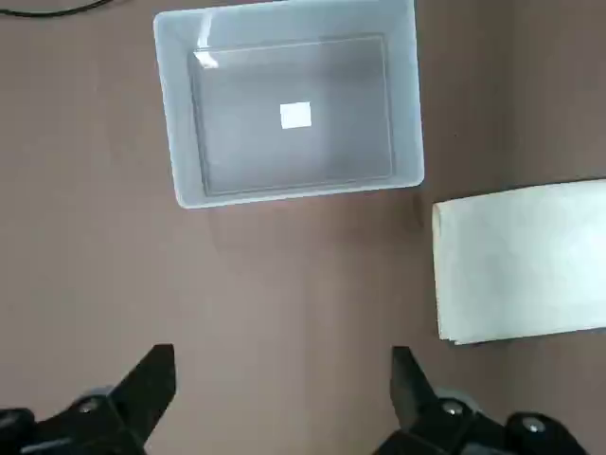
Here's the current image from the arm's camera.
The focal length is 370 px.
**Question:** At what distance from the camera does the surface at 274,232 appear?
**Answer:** 58.4cm.

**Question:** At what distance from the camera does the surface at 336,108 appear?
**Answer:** 56.6cm.

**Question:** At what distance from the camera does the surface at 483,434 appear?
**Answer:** 9.2cm.

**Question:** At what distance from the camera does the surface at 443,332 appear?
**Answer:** 60.1cm.

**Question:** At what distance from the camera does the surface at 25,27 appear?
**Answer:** 54.0cm.

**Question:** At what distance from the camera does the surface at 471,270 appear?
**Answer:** 59.0cm.

